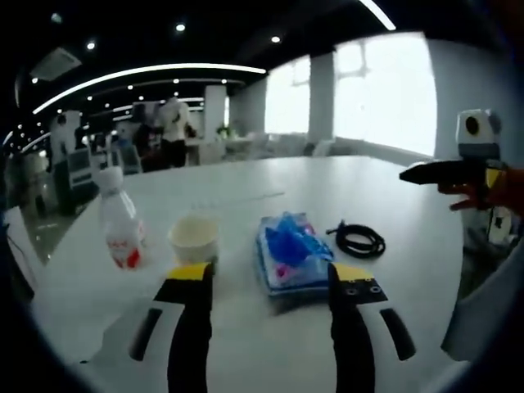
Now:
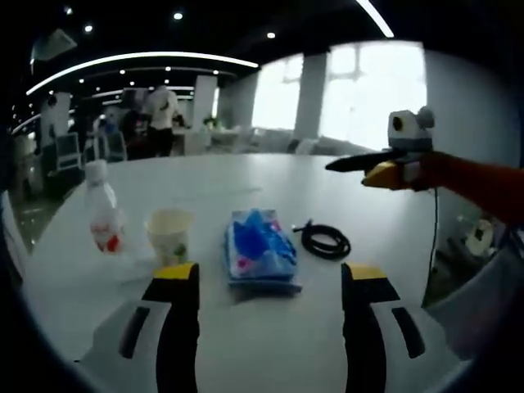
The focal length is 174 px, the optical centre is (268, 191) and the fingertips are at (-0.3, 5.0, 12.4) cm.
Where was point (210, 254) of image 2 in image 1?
[242, 264]
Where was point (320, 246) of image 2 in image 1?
[355, 246]
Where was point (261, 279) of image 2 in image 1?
[304, 287]
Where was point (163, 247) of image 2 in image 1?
[191, 260]
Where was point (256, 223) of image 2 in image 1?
[290, 228]
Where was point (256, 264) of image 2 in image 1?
[297, 272]
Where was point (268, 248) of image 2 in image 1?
[310, 253]
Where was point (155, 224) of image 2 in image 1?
[180, 236]
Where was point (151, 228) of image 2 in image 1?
[175, 241]
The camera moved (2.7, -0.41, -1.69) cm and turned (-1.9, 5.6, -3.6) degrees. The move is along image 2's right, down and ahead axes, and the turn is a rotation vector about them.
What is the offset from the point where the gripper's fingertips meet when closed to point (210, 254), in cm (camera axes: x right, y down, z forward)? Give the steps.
Match in image 1: (242, 264)
Lens distortion: too large to triangulate
Depth ≈ 27.5 cm
Right of the camera ≈ -10.2 cm
Down from the camera ≈ 10.8 cm
Offset = (right, down, depth) - fingertips = (-10.2, 10.8, 27.5) - (-0.3, 5.0, 12.4) = (-9.9, 5.8, 15.1) cm
Between the fingers? no
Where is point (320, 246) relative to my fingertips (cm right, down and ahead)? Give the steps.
Match in image 1: (355, 246)
Lens distortion: too large to triangulate
Depth ≈ 31.7 cm
Right of the camera ≈ 10.0 cm
Down from the camera ≈ 10.7 cm
Offset = (right, down, depth) - fingertips = (10.0, 10.7, 31.7) - (-0.3, 5.0, 12.4) = (10.3, 5.7, 19.3) cm
Between the fingers? no
